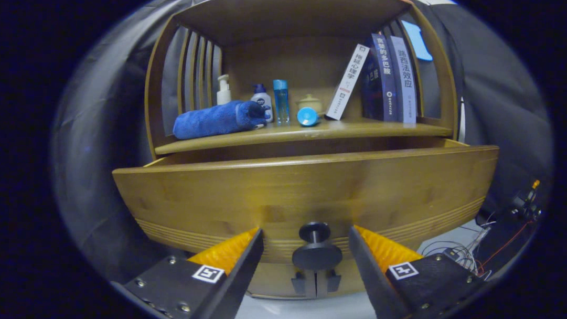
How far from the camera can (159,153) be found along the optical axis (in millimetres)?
242

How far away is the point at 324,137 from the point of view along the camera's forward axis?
218 mm

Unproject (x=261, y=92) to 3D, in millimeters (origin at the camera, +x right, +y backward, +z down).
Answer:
(-68, -466, -223)

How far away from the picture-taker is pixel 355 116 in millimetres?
528

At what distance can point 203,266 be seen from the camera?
2.82 inches

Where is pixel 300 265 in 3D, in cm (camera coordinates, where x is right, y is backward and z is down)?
(1.1, -12.0, 10.4)

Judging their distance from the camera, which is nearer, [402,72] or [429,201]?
[429,201]

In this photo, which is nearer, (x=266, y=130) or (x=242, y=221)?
(x=242, y=221)

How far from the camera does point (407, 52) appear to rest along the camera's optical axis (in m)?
0.232

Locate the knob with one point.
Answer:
(316,248)

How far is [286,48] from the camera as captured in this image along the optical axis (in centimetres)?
47.9

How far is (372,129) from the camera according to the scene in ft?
0.684

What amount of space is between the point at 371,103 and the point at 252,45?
468 mm

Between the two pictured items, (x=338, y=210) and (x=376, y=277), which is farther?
(x=338, y=210)

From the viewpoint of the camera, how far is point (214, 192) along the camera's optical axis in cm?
14.4

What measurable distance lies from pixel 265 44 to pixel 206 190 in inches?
23.57

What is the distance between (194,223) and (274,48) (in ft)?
2.017

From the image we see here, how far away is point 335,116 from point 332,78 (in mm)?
236
